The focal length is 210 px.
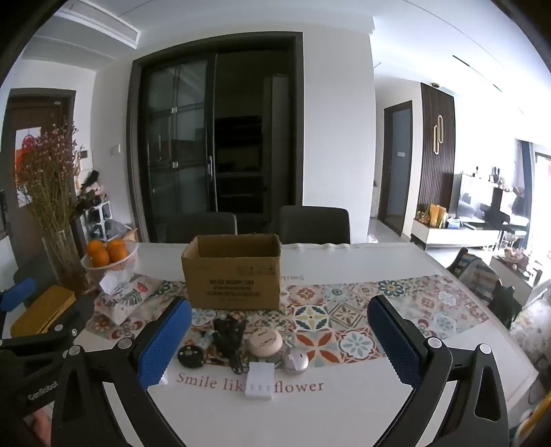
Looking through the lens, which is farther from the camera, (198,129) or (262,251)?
(198,129)

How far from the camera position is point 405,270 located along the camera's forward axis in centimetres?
67.2

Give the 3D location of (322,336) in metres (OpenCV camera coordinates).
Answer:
(0.098, 0.222, 0.431)

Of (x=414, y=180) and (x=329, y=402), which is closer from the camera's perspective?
(x=329, y=402)

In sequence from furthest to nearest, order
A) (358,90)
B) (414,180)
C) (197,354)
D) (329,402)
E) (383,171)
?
1. (383,171)
2. (414,180)
3. (358,90)
4. (197,354)
5. (329,402)

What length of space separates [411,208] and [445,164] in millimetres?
861

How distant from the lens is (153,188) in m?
1.72

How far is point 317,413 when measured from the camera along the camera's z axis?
257mm

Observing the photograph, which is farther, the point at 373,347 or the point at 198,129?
the point at 198,129

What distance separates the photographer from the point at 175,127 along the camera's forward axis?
59.62 inches

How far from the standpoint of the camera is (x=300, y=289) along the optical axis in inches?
23.70

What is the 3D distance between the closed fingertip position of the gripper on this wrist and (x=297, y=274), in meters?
0.56

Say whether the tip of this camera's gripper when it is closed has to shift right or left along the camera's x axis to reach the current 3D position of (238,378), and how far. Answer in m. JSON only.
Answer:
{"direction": "left", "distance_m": 0.076}

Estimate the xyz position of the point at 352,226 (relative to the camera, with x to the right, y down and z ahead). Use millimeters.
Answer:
(639, -90, 1757)

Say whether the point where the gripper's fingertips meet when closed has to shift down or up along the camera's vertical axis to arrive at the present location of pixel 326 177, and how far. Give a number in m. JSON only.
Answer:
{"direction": "up", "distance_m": 0.505}

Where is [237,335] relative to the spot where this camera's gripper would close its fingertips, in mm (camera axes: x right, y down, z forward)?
(-80, 149, 235)

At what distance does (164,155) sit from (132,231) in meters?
0.77

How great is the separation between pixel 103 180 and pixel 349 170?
232.9 cm

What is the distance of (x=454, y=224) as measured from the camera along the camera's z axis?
2.18 metres

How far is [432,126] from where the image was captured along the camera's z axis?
2.00m

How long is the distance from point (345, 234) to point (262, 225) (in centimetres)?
119.2

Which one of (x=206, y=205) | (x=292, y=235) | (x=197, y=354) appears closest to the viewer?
(x=197, y=354)

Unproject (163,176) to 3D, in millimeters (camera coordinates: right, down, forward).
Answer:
(-1056, -554, 1678)

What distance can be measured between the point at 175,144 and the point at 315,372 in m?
1.90

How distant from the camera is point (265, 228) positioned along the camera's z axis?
2013 millimetres

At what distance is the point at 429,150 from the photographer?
2136mm

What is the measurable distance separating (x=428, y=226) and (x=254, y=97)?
8.072 feet
